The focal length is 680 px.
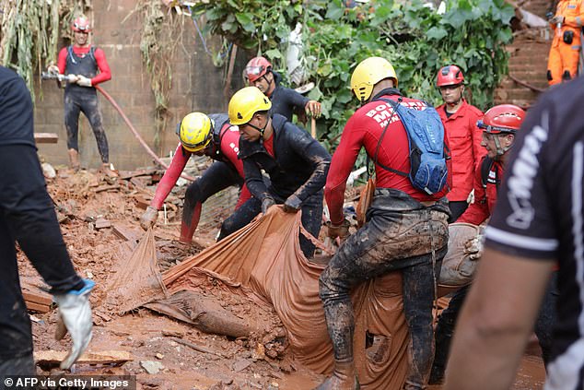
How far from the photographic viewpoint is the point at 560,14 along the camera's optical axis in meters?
9.72

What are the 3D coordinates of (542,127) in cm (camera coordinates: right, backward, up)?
(54, -147, 14)

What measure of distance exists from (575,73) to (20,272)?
7900 mm

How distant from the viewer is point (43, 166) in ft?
33.8

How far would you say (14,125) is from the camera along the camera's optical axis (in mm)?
2410

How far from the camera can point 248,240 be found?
5.43 meters

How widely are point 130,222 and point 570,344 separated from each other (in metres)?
7.53

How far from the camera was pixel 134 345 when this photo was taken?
4695mm

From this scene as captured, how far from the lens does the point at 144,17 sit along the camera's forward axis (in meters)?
11.8

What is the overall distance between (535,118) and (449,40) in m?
8.85

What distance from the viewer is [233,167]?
21.2 feet

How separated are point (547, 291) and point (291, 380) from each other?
6.32 feet

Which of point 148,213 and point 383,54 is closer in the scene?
point 148,213

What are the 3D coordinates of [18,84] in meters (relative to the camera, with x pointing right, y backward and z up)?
(-1.00, -2.51, 0.41)

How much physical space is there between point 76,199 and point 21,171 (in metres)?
7.19

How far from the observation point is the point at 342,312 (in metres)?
4.58

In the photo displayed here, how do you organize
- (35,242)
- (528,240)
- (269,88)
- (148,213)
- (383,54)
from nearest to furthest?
(528,240) < (35,242) < (148,213) < (269,88) < (383,54)

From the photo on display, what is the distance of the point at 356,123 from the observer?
4234 millimetres

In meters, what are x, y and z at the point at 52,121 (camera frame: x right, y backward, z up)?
(-4.25, -12.08, 1.30)

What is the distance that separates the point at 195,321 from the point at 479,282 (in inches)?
153

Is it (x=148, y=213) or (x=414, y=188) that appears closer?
(x=414, y=188)

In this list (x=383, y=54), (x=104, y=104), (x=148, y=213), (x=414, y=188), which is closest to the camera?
(x=414, y=188)

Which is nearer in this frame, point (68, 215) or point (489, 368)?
point (489, 368)
